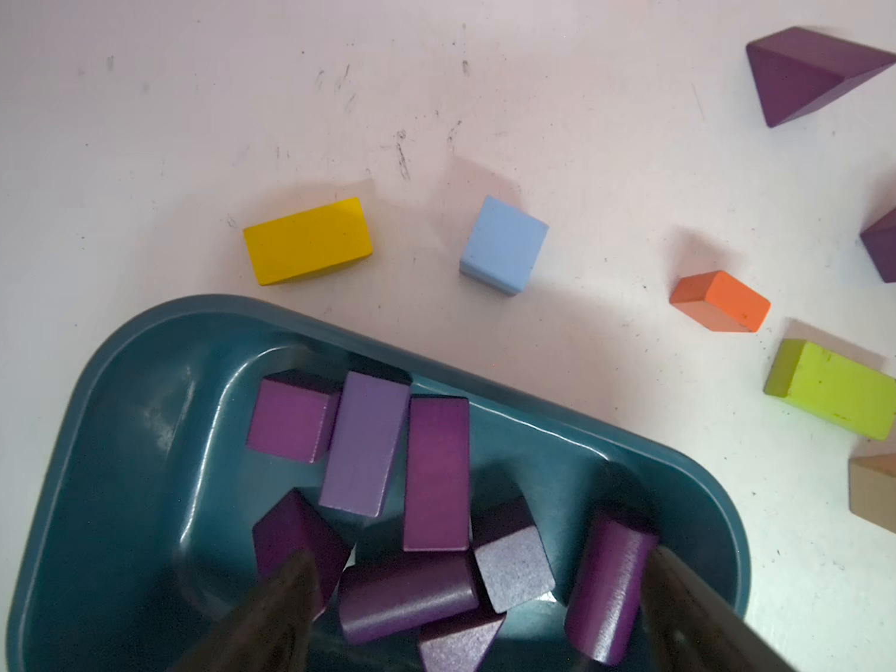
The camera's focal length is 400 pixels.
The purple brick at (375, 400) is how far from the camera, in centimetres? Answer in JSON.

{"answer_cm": 18.0}

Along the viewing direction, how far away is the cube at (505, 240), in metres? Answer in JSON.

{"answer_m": 0.169}

